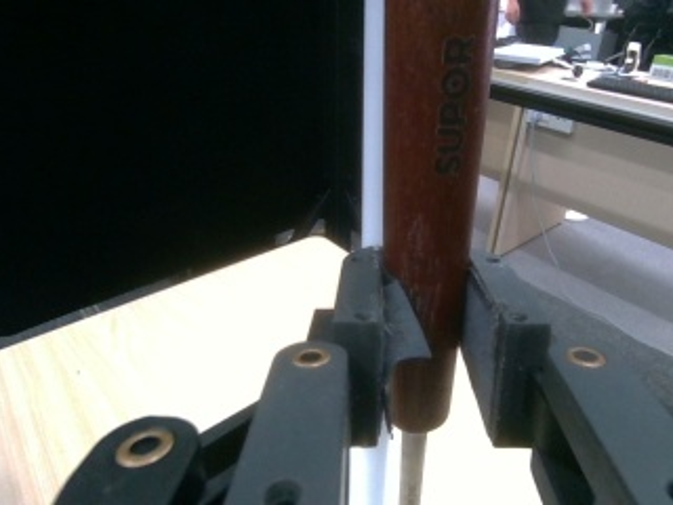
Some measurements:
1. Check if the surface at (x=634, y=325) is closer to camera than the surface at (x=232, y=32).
no
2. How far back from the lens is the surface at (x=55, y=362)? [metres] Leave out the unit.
0.54
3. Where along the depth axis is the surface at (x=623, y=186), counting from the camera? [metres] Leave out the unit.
1.34
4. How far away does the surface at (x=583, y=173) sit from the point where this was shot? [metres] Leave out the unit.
1.43
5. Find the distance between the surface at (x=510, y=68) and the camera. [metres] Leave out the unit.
1.53
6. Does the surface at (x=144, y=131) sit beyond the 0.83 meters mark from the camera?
yes
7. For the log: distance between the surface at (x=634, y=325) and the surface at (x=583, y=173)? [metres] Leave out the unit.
0.55
